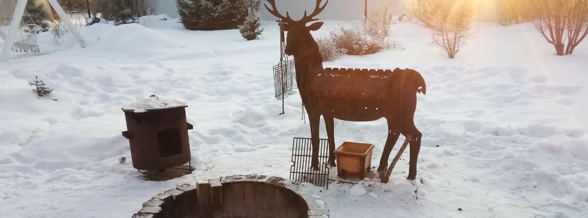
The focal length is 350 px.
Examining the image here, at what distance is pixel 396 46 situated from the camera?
1288cm

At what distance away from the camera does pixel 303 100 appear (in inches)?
187

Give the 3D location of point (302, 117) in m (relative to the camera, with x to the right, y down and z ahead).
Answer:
(0.17, 0.17, 7.28)

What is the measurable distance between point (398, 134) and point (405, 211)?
41.7 inches

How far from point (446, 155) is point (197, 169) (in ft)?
12.3

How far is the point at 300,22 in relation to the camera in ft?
14.5

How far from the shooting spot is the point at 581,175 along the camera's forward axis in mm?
4306

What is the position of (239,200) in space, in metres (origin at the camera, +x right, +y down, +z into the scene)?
(-0.55, 0.93, 3.59)

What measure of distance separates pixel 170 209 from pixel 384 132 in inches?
168

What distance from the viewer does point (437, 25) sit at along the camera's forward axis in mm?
11411

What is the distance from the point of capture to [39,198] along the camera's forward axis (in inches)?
170

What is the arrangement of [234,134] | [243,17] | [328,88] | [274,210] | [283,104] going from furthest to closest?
1. [243,17]
2. [283,104]
3. [234,134]
4. [328,88]
5. [274,210]

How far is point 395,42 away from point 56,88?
1102 centimetres

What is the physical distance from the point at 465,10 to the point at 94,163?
11.4 metres

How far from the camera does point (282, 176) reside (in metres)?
4.82

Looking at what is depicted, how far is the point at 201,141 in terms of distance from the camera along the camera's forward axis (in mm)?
6150

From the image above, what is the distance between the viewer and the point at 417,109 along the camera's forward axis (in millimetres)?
7271

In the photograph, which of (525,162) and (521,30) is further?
(521,30)

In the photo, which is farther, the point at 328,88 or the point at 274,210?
the point at 328,88

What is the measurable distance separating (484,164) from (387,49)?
8.20 meters

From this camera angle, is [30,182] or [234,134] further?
[234,134]

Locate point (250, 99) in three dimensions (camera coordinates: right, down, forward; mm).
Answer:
(-1041, -227, 8532)

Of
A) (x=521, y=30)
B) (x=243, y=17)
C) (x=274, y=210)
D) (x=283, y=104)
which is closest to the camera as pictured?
(x=274, y=210)
